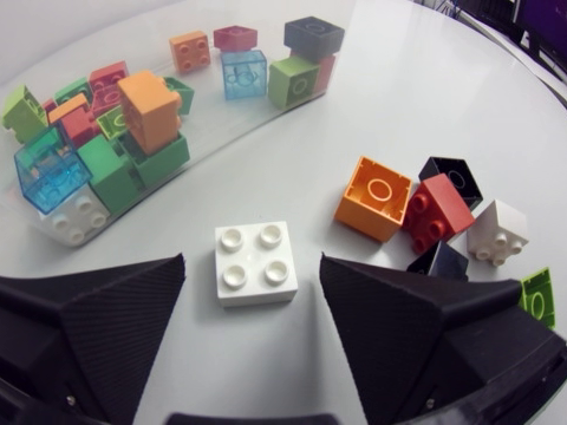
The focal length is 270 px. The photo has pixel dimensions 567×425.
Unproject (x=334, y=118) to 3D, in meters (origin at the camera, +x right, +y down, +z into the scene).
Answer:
(0.039, -0.068, 0.186)

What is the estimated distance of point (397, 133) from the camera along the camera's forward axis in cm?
18.4

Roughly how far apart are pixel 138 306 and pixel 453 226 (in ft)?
0.426

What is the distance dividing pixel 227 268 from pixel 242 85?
0.094 meters

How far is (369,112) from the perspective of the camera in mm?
195

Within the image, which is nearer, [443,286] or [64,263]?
[443,286]

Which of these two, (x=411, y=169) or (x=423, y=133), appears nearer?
(x=411, y=169)

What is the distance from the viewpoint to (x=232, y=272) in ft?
0.335

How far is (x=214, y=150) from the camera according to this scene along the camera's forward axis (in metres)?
0.154

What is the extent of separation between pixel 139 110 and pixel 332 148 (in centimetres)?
11.9

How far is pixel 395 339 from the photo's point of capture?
0.057 meters

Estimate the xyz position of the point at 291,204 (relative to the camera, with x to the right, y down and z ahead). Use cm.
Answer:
(0.4, -0.4, 14.4)

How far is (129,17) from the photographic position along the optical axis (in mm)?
59

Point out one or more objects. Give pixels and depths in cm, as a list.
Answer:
- white brick (255, 265): 10.6 cm
- counter (274, 165): 15.7 cm

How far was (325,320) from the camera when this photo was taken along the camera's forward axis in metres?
0.114

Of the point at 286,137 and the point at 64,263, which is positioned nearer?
the point at 64,263

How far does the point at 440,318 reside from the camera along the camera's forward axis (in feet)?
0.141

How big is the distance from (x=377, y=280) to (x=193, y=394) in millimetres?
89
